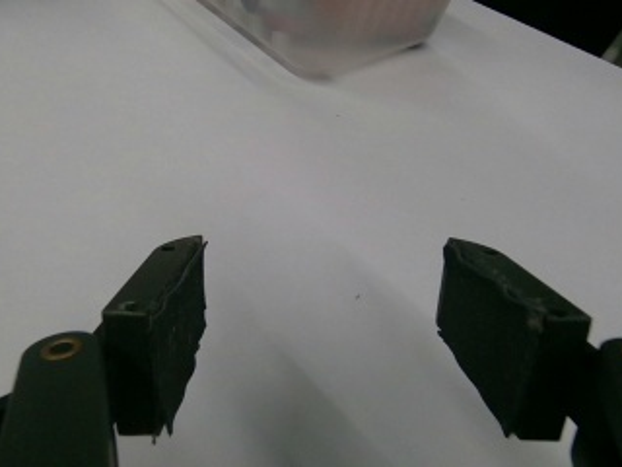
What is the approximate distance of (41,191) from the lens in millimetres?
167

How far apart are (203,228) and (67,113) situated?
0.325 ft

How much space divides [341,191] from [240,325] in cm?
8.5

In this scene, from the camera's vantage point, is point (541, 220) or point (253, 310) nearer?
point (253, 310)

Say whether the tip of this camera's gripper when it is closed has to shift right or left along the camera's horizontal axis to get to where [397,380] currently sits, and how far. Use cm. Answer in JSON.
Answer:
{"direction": "right", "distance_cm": 2.9}

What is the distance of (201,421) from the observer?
0.415ft

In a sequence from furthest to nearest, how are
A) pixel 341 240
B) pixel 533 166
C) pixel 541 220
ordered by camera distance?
1. pixel 533 166
2. pixel 541 220
3. pixel 341 240

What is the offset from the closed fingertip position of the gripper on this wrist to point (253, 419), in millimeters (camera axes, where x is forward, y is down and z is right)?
(17, 51, -19)

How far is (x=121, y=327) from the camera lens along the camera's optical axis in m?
0.07

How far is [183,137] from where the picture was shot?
0.673ft

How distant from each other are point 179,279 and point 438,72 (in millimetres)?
278

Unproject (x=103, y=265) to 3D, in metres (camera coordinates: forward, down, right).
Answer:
(0.152, 0.012, -0.077)

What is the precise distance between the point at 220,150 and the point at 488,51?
9.84 inches

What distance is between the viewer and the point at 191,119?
0.21 m

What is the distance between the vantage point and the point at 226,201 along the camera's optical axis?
184 mm

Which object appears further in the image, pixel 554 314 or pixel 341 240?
pixel 341 240

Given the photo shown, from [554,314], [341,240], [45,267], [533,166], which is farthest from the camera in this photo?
[533,166]

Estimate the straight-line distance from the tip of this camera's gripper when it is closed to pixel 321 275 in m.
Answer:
0.06

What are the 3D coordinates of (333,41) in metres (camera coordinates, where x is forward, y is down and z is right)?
(0.250, -0.113, 0.013)

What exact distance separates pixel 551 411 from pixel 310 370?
3.23 inches

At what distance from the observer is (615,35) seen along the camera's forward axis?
1391 millimetres

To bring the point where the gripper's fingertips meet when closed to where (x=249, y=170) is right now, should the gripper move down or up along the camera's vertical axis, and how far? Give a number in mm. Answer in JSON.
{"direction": "up", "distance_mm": 37}

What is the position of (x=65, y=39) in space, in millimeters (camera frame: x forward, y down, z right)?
(238, -114, -145)

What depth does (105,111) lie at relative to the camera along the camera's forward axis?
206 millimetres

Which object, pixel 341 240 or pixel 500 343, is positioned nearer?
pixel 500 343

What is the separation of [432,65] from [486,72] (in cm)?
4.2

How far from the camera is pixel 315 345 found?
0.15 meters
